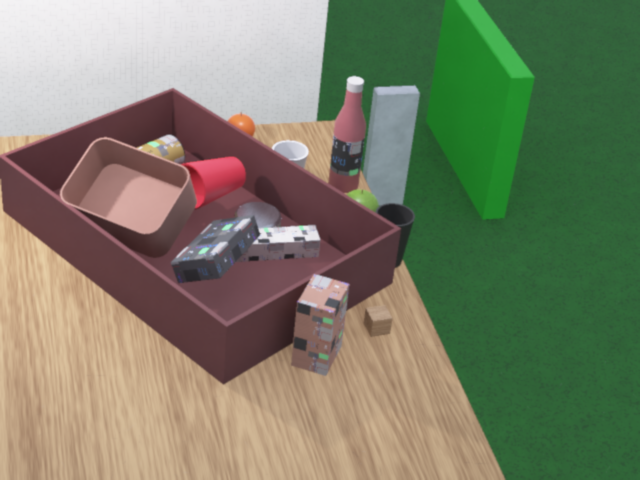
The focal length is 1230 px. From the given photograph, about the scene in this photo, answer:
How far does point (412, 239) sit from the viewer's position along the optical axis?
3.85 metres

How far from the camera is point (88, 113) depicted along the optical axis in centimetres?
267.4

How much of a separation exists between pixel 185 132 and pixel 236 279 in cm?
42.4

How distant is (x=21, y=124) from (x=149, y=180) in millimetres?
609

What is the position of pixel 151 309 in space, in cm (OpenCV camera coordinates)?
(-27.3, 11.3, 198.6)

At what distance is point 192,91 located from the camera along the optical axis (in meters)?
2.70

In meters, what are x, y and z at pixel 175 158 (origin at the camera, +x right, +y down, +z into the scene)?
(-0.276, -0.156, 2.341)

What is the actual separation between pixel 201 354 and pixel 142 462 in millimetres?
222

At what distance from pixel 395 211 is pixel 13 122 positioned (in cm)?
94.1

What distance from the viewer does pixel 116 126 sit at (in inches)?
91.76

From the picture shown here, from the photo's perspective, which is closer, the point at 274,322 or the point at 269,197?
the point at 274,322

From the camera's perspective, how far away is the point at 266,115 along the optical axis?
2.78m

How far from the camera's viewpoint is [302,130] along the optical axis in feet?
8.36

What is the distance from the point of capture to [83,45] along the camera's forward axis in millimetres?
2574

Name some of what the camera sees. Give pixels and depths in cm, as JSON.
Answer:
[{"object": "cup", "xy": [215, 178], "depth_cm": 218.0}, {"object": "cube", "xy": [377, 320], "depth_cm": 202.1}]

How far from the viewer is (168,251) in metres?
2.17

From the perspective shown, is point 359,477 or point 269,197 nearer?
point 359,477

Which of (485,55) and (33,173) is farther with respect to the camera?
(485,55)
